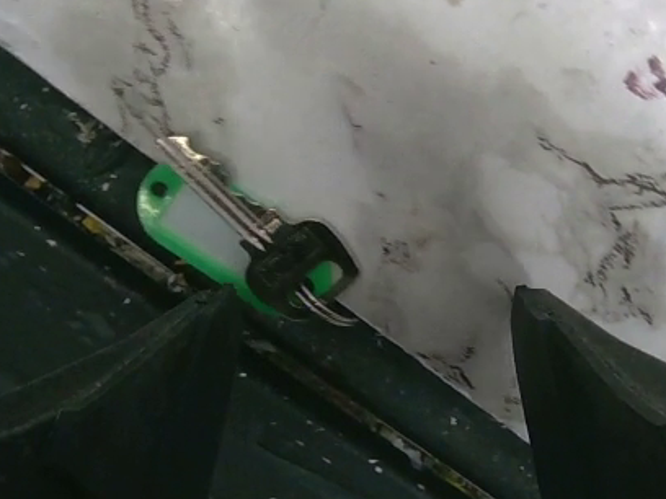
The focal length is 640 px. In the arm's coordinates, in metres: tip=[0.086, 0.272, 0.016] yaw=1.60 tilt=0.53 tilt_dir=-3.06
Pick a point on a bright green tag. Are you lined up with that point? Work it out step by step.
Bright green tag: pixel (219, 234)
Spot straight below the gripper: (374, 295)
Gap right in the picture ≈ -0.036 m
Gap up in the picture ≈ 0.017 m
Picture right, in the arm's axes = (cos(yaw), sin(yaw)) = (cos(1.60), sin(1.60)) = (-0.029, 1.000)
Picture up, in the arm's axes = (-sin(yaw), cos(yaw)) = (-1.000, -0.029)
Move = gap right × picture right + gap up × picture up = -0.036 × (-0.029, 1.000) + 0.017 × (-1.000, -0.029) = (-0.016, -0.036) m
New position = tip + move = (0.086, 0.272) + (-0.016, -0.036) = (0.070, 0.236) m
Length of the move = √((-0.016)² + (-0.036)²) = 0.039 m
Lined up (within 0.02 m)? 0.039 ≥ 0.02, so no
